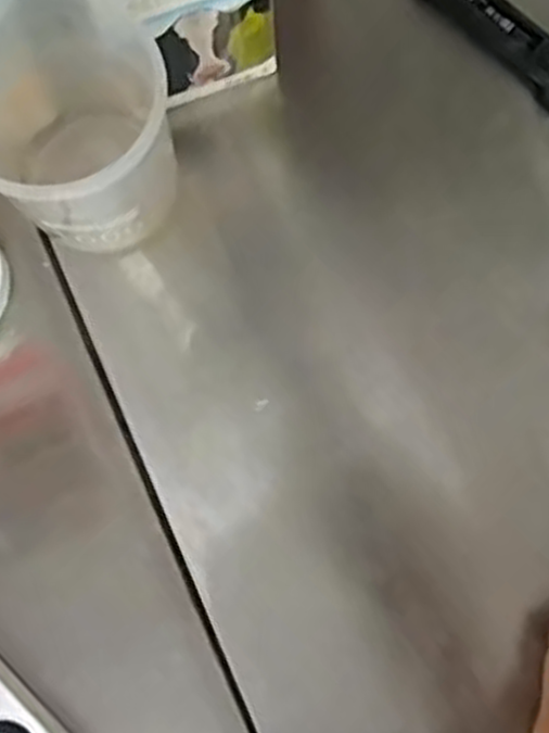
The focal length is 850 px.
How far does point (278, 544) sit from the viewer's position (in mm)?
478

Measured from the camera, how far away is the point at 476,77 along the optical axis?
508 mm

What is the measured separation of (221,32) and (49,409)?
0.742 ft

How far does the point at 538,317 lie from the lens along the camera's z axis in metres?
0.490

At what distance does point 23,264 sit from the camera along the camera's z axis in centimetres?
49.3

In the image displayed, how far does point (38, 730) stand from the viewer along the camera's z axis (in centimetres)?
43.3

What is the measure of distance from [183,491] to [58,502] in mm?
67

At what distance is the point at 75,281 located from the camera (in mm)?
491

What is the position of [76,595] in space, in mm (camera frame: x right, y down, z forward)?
(-101, 118, 457)

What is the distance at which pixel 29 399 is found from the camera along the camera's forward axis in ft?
1.590

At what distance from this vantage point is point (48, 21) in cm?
40.7

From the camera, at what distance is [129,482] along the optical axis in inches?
18.39

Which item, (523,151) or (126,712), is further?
(523,151)

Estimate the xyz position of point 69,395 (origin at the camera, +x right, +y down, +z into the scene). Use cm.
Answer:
(-11.2, 1.5, 48.0)

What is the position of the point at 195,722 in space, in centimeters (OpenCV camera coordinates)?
(-3.9, 18.0, 44.9)

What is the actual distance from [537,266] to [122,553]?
11.20 inches

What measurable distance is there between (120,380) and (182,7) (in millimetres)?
201

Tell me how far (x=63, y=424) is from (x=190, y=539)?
0.094m
